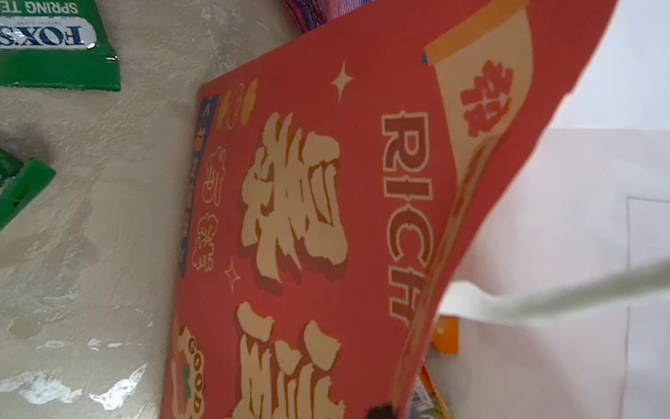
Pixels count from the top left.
Depth to pixel 131,117, please.
A. 279 mm
B. 185 mm
A
Which object, pixel 142,10 or pixel 305,194, has more distance to the camera?
A. pixel 142,10
B. pixel 305,194
A
Pixel 530,146 and pixel 266,243: which is further from the camera?
A. pixel 266,243
B. pixel 530,146
A
Is pixel 525,13 in front of pixel 391,320, as seen from the camera?
A. No
B. Yes
B
